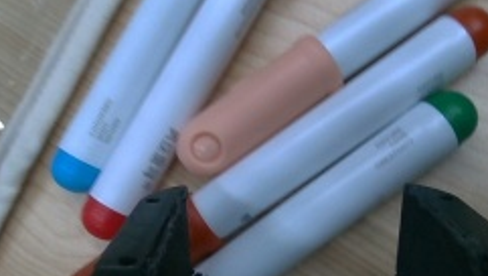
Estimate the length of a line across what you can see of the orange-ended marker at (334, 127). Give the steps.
Actual size: about 1.4 cm
Edges: (318, 104), (350, 148)
Size in the image = sqrt((350 - 318)^2 + (148 - 104)^2) = 54 px
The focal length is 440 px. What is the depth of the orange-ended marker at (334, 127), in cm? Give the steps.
Distance = focal length * actual size / size in the image = 440 * 1.4 / 54 = 11.4 cm
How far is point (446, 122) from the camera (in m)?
0.11
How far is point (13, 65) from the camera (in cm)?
14.2
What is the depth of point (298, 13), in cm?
13.1
